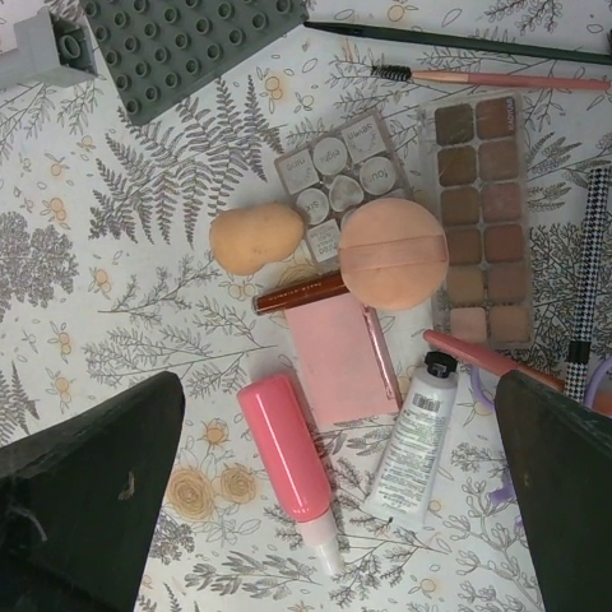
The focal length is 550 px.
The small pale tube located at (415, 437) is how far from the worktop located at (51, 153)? 30.8 cm
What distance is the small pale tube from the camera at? 30.7 cm
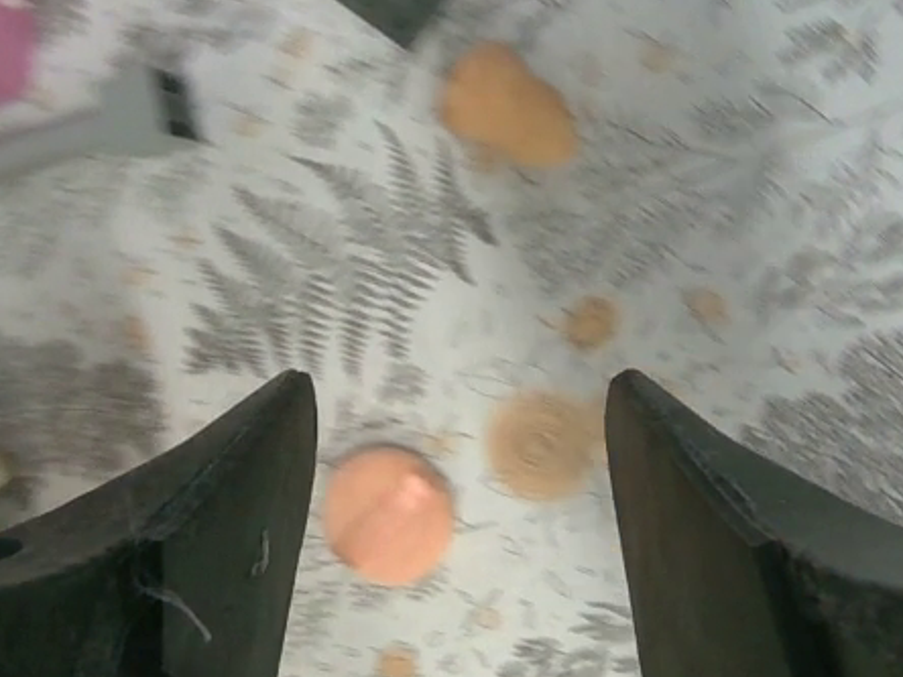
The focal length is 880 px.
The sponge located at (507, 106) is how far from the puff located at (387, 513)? 17.3 cm
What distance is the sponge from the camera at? 32.5 cm
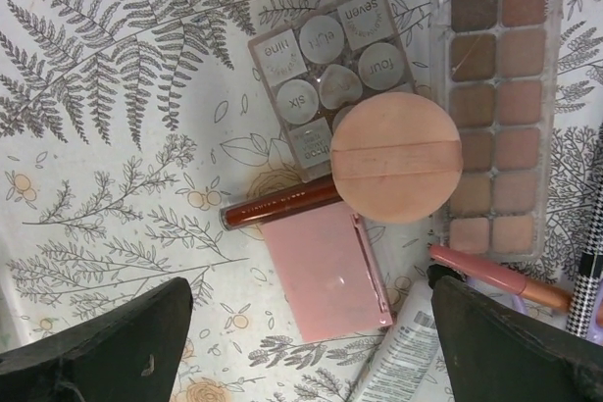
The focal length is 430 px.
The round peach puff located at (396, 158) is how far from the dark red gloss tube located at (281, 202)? 6.2 cm
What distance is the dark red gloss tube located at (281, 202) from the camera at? 21.5 cm
